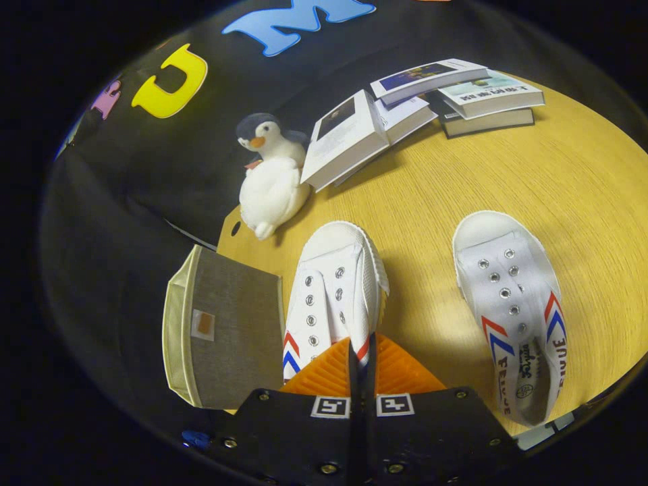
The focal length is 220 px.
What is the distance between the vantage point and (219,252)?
748 mm

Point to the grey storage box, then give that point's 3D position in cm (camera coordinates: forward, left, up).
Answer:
[227, 331], at (25.2, 13.2, -13.0)

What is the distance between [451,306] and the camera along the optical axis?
194 mm

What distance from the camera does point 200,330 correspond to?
0.221m

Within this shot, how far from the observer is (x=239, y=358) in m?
0.239

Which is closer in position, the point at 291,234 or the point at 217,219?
the point at 291,234

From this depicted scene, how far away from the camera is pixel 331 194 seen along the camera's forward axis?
16.28 inches

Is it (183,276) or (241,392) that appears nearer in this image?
(241,392)

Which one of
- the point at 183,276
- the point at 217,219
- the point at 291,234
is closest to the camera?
the point at 183,276

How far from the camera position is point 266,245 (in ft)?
1.631

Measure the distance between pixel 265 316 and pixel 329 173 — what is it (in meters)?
0.280

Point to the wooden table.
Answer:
(599, 202)

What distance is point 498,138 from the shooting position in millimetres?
219

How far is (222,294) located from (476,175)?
1.275 ft

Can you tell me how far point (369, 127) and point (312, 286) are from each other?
26.9cm

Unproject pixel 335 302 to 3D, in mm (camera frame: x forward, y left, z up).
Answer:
(148, -7, -47)

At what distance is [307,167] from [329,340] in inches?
13.42

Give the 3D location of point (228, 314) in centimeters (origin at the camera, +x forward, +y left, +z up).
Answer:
(26.8, 13.4, -10.7)

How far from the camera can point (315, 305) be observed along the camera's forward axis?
6.17 inches
